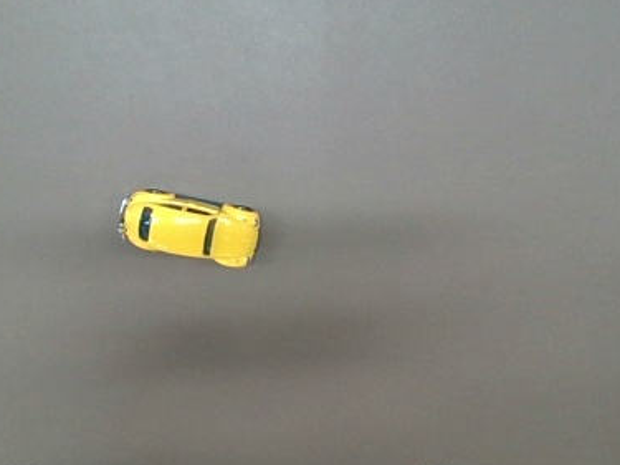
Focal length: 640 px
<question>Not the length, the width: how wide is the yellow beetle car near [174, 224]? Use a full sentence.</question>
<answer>A gripper closing on the yellow beetle car near [174, 224] needs an opening of about 4.5 centimeters.</answer>
